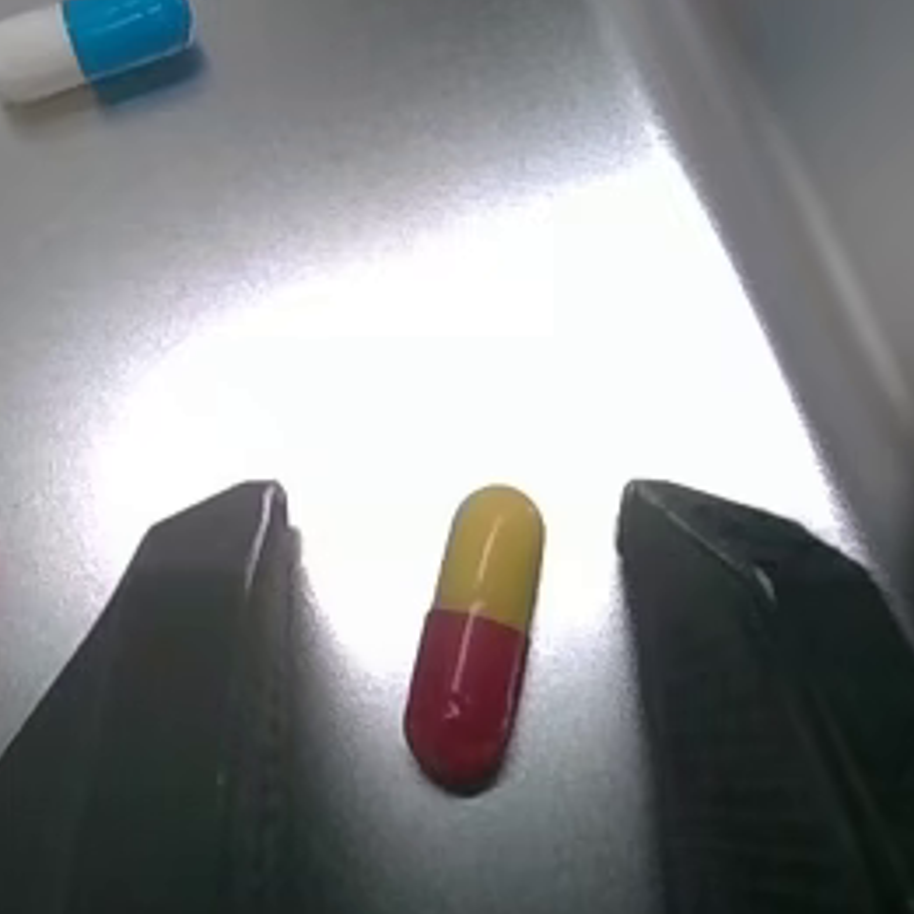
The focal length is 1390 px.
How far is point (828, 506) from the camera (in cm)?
10.2
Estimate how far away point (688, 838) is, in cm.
8.8
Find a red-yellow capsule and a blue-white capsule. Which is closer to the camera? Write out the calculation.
Red-yellow capsule: pixel (464, 691), depth: about 9.5 cm
Blue-white capsule: pixel (99, 33), depth: about 11.6 cm
Depths: 9.5 < 11.6
Closer: red-yellow capsule
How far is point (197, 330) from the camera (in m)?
0.11
